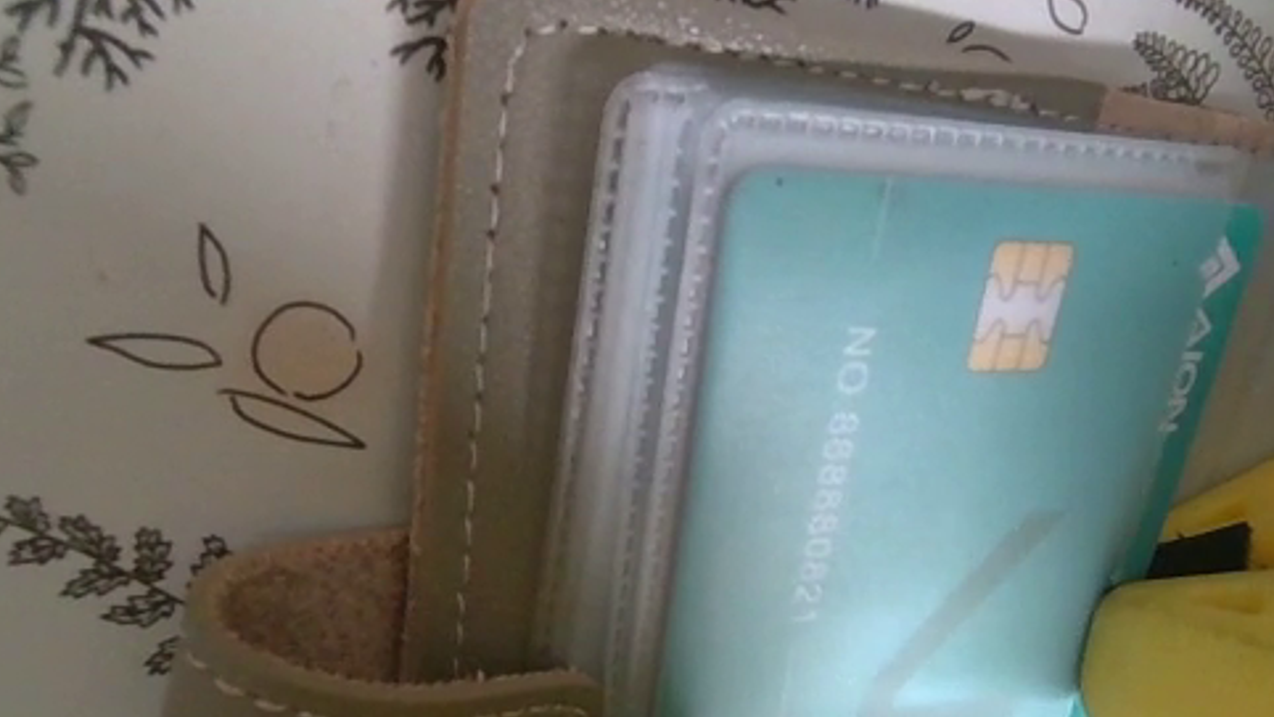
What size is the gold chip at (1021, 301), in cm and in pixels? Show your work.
True span ≈ 1.1 cm
Edges: (1005, 371), (1036, 242)
Apparent span = √((1036 − 1005)² + (371 − 242)²) = 133 px
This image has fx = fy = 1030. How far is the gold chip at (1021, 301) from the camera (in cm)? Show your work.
Depth = focal length × true span ÷ apparent span = 1030 × 1.1 ÷ 133 = 8.5 cm
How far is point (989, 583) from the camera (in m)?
0.10
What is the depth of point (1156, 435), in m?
0.10
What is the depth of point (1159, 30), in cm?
9.7
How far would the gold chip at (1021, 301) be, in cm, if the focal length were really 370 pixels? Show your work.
Depth = focal length × true span ÷ apparent span = 370 × 1.1 ÷ 133 = 3.1 cm
